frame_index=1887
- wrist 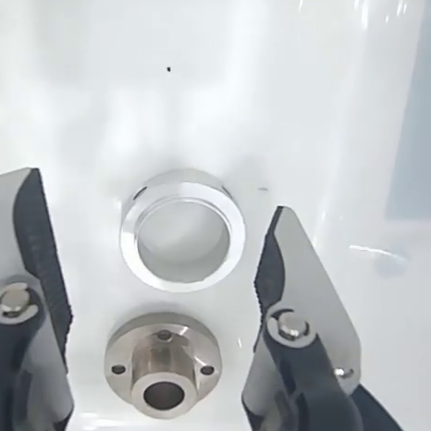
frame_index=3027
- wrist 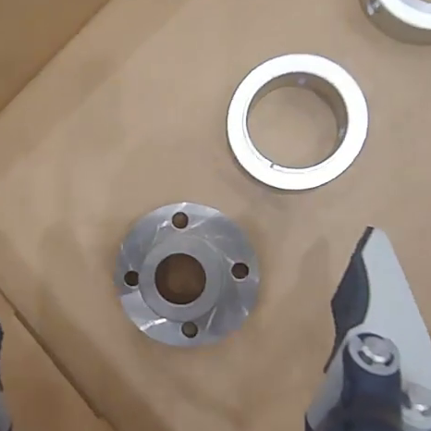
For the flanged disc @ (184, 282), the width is five centimetres.
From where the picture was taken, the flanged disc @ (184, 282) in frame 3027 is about seventeen centimetres away.
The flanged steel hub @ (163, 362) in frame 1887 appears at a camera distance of nineteen centimetres.
